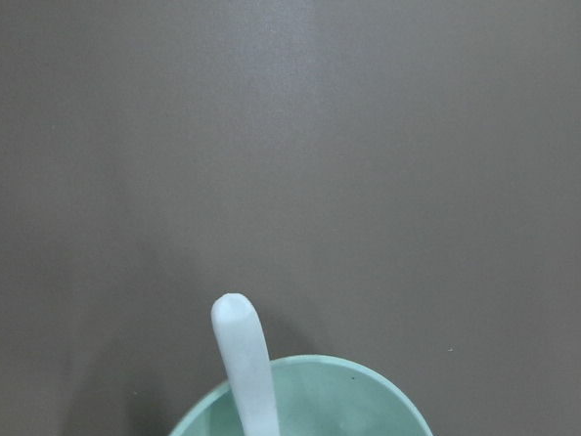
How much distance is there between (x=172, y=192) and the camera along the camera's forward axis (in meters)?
0.236

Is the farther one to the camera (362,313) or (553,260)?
(553,260)

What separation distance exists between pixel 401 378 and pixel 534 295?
119mm

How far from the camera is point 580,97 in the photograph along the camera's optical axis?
1.190 feet

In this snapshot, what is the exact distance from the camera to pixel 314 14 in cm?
28.6

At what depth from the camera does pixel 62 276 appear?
0.211 meters

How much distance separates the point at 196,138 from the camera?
245mm

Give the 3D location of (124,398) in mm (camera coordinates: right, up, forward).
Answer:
(-77, -84, 211)

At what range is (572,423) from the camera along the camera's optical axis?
0.989ft

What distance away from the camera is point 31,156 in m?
0.215

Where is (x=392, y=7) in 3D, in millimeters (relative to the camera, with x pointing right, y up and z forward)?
(69, 143, 309)

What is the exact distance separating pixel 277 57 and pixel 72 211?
0.144 m

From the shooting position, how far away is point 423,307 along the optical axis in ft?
0.906

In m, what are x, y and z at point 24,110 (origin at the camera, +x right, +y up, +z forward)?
(-0.127, 0.051, 0.218)

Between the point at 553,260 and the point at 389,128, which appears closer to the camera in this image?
the point at 389,128

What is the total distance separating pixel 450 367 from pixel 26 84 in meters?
0.279

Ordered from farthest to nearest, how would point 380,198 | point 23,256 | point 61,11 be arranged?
point 380,198 > point 61,11 > point 23,256

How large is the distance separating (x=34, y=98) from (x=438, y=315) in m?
0.252

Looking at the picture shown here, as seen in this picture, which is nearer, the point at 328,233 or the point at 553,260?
the point at 328,233

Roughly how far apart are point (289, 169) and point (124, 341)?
12.5cm

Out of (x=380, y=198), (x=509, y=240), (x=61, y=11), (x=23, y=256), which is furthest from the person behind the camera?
(x=509, y=240)

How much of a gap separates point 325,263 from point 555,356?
7.09 inches

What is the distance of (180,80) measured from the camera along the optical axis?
247 millimetres
